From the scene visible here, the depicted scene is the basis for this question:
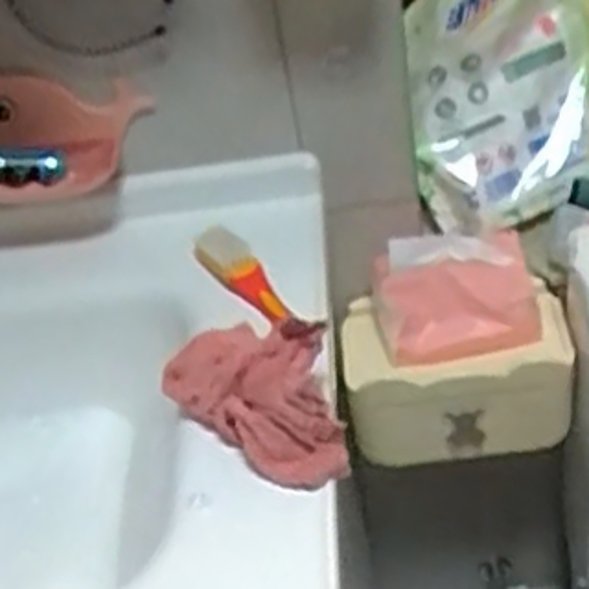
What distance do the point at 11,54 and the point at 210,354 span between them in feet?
1.108

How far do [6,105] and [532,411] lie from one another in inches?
21.40

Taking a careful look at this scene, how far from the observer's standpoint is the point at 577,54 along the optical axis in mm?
1036

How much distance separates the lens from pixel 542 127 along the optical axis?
3.504 feet

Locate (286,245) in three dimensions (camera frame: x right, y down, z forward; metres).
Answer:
(-0.007, -0.042, 0.923)

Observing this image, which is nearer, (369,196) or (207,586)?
(207,586)

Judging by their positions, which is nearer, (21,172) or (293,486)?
(293,486)

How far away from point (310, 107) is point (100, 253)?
227 mm

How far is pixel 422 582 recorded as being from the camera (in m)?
1.423

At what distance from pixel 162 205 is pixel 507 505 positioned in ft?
2.080

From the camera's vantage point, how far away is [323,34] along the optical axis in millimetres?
873

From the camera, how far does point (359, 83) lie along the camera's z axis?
916 millimetres

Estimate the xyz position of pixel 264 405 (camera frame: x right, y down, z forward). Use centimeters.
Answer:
(-2.0, 7.4, 70.5)

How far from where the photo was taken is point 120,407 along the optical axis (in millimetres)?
962

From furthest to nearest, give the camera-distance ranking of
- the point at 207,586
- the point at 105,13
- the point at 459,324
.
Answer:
the point at 459,324
the point at 105,13
the point at 207,586

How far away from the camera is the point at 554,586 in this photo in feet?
4.542

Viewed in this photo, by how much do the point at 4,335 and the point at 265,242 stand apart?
0.253 metres

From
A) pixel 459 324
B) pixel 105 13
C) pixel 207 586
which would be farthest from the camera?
pixel 459 324

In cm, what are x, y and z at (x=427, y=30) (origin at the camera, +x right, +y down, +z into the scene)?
(12.4, -24.5, 99.4)

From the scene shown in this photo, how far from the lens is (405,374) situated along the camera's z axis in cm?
99.0

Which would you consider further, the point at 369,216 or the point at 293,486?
the point at 369,216

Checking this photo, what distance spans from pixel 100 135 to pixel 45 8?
11.0 cm

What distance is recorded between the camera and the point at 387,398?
3.272 feet
